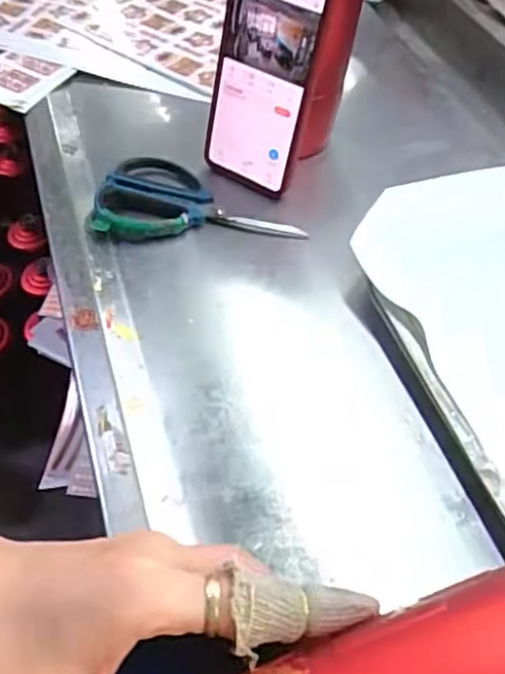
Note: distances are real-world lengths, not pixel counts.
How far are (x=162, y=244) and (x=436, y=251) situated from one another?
8.18 inches

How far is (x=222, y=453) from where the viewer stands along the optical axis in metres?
0.396

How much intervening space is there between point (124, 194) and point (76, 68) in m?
0.211

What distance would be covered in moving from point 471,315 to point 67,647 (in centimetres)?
40.2

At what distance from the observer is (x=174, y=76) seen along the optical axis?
0.647 m

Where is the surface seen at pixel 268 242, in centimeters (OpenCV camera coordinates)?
(1.2, -7.5, 51.6)

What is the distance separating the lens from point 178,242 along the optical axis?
1.641 ft

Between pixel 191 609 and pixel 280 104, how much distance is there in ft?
1.234

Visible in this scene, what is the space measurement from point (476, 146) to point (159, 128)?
0.299 m

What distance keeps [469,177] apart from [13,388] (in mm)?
705

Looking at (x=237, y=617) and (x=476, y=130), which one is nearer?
(x=237, y=617)

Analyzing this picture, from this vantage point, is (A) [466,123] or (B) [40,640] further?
(A) [466,123]

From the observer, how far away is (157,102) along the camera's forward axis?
2.085ft

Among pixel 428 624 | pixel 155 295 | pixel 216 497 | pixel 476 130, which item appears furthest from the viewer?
pixel 476 130

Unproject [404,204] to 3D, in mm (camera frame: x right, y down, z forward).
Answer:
(114, -101, 499)

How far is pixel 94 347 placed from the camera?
1.436 ft

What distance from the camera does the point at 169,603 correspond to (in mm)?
238

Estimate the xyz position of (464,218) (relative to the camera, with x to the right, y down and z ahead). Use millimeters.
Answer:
(161, -91, 507)

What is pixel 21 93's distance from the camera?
59.2 cm

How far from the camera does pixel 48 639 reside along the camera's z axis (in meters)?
0.241

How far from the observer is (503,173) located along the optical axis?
0.531 metres

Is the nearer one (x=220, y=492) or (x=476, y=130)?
(x=220, y=492)

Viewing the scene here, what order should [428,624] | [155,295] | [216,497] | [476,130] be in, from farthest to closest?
1. [476,130]
2. [155,295]
3. [216,497]
4. [428,624]
